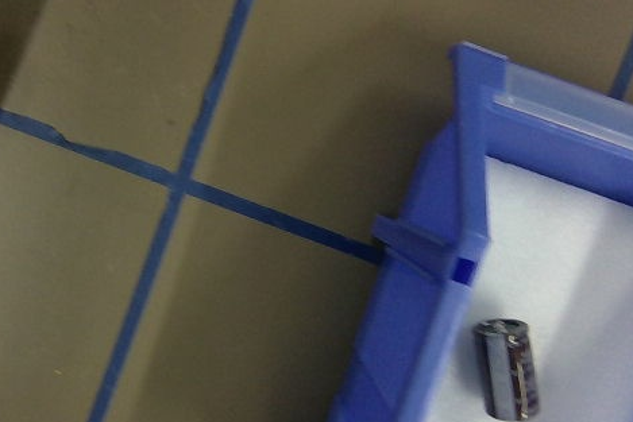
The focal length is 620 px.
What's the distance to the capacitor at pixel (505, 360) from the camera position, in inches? 15
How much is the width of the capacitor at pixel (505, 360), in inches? 1
